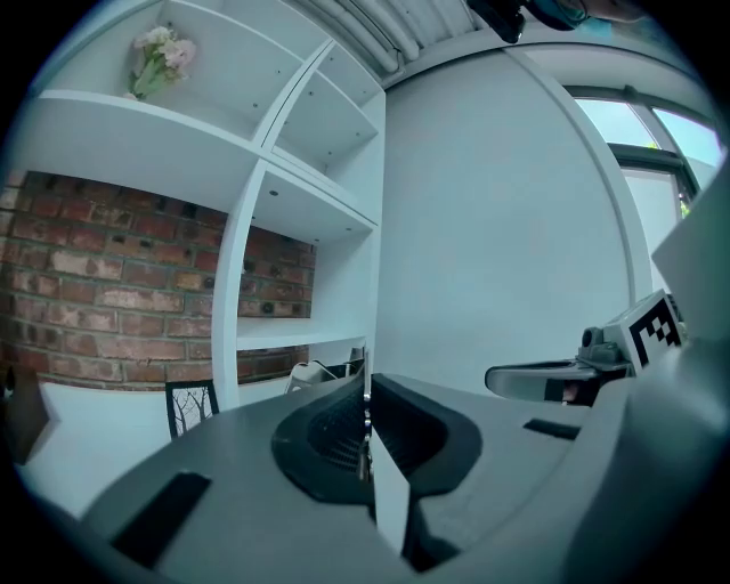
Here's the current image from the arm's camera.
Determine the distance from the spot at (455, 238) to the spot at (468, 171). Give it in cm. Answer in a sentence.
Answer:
Going straight from the spot at (455, 238) to the spot at (468, 171) covers 29.9 centimeters.
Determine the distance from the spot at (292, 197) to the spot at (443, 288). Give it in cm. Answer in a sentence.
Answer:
Going straight from the spot at (292, 197) to the spot at (443, 288) covers 54.0 centimeters.
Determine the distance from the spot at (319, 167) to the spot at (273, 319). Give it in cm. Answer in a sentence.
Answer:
Going straight from the spot at (319, 167) to the spot at (273, 319) covers 55.3 centimeters.
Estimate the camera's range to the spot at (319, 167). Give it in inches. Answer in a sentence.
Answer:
The spot at (319, 167) appears at a camera distance of 21.4 inches.
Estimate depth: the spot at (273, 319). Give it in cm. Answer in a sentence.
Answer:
In camera coordinates, the spot at (273, 319) has a depth of 42.9 centimeters.
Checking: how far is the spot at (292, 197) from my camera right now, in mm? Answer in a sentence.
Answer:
Looking through the camera, the spot at (292, 197) is about 270 millimeters away.
